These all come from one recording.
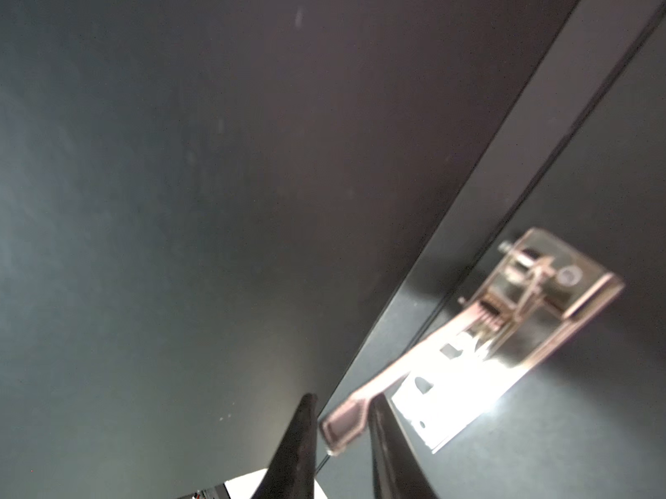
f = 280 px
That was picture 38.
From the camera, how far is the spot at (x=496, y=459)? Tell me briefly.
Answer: Roughly 11.0 cm.
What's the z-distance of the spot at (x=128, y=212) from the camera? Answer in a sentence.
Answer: The camera is 6.4 cm from the spot at (x=128, y=212).
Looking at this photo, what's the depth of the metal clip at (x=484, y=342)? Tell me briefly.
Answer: Depth: 10.4 cm.
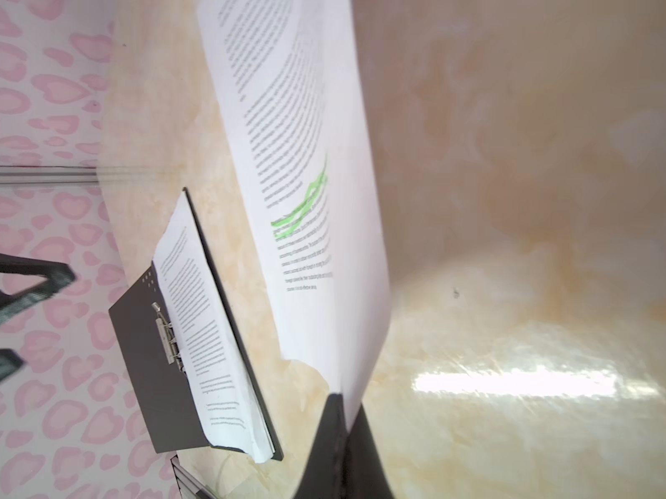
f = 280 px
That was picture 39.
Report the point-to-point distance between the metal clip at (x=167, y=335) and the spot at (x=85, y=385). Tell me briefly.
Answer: About 40.4 cm.
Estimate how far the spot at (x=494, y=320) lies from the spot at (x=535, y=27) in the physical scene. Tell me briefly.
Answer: Looks like 10.5 cm.
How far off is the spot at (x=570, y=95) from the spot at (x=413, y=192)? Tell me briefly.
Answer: Somewhere around 6.5 cm.
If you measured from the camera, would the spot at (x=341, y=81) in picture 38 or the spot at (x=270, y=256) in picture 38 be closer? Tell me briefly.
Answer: the spot at (x=341, y=81) in picture 38
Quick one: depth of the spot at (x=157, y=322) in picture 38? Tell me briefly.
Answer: Depth: 8.5 cm.
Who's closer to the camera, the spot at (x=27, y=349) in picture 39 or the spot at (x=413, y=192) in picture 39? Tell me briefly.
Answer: Looks like the spot at (x=413, y=192) in picture 39.
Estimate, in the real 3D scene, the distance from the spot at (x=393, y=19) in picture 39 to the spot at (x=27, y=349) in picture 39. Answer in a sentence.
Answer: I'd say 91.3 cm.
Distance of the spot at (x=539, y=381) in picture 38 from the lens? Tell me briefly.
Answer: Maybe 9.7 cm.
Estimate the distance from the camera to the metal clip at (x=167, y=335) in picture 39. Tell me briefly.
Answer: 47.3 cm or so.
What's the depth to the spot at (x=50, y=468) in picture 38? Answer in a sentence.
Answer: The spot at (x=50, y=468) in picture 38 sits about 10.2 cm away.
